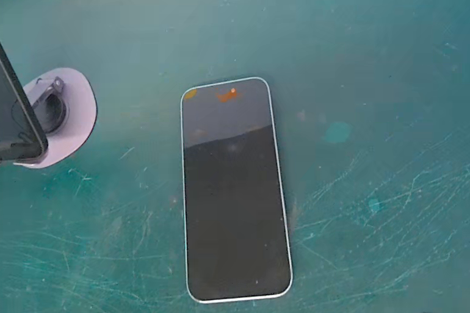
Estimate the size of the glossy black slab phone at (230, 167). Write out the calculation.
True size ~ 15.1 cm
Opposite edges: (223, 82), (241, 299)
Size in the image = sqrt((241 - 223)**2 + (299 - 82)**2) = 218 px
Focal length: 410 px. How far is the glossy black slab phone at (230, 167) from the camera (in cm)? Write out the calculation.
Distance = focal length * true size / size in the image = 410 * 15.1 / 218 = 28.4 cm
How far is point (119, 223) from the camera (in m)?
0.307
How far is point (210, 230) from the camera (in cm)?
29.0
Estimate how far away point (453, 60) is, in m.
0.305
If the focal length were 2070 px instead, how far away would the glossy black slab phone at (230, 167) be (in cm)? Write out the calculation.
Distance = focal length * true size / size in the image = 2070 * 15.1 / 218 = 143.4 cm
